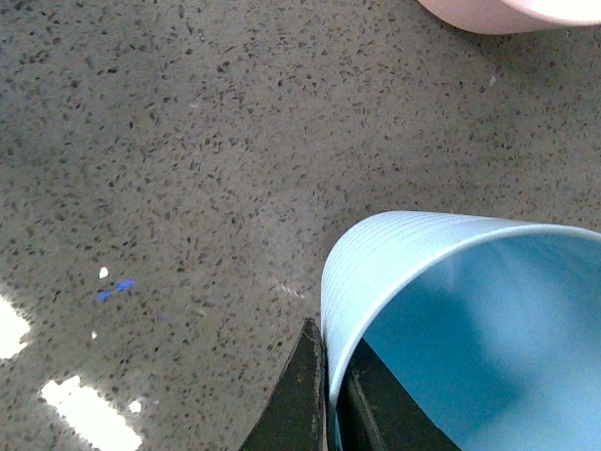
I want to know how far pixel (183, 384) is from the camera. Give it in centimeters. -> 16.2
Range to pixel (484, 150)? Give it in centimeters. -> 18.4
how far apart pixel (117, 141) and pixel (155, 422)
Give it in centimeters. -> 11.1
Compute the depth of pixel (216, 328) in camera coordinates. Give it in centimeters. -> 16.3
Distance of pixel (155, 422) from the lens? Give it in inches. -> 6.3
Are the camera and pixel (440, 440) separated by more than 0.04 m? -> Yes
